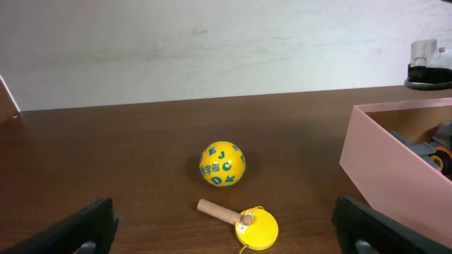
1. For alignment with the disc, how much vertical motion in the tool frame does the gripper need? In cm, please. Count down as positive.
14.9
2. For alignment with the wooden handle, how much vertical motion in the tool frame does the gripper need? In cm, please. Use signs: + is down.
14.6
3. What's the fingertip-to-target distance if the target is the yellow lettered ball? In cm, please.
20.7
